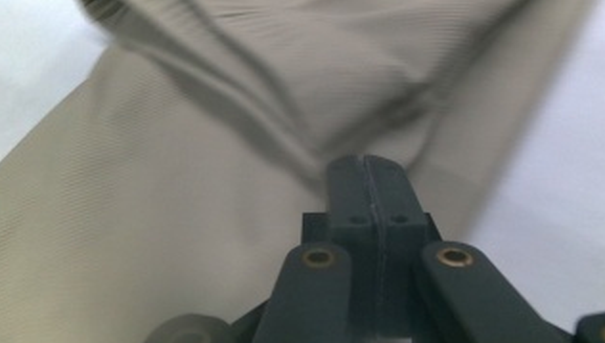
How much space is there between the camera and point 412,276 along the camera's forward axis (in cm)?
7.6

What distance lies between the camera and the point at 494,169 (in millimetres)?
99

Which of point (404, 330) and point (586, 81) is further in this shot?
point (586, 81)

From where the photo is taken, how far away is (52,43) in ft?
0.57

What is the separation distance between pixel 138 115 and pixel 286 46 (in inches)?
2.05

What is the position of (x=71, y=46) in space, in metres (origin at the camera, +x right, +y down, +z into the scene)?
(-0.093, -0.050, 0.170)

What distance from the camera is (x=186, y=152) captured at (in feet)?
0.41

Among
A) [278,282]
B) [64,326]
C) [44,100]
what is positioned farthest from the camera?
[44,100]

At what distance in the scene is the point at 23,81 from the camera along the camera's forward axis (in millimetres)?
167

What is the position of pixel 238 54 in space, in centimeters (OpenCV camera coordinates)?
(-2.1, -3.9, 14.0)

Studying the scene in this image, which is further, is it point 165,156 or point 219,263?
point 165,156

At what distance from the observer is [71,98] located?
0.15 m

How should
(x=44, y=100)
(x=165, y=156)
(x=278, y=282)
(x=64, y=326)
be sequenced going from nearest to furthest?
1. (x=278, y=282)
2. (x=64, y=326)
3. (x=165, y=156)
4. (x=44, y=100)

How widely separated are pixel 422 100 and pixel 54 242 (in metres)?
0.11

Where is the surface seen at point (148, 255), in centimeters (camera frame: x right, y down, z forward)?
(-3.8, 2.1, 10.6)

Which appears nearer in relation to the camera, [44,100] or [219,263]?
[219,263]

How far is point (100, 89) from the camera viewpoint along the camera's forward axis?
14.5 cm

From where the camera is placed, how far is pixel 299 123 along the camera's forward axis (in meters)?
0.12

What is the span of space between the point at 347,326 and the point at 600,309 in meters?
0.08

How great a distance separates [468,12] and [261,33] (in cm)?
6.8

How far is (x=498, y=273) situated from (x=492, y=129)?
0.168 feet

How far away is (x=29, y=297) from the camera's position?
0.10 meters

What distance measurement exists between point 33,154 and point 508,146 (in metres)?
0.14
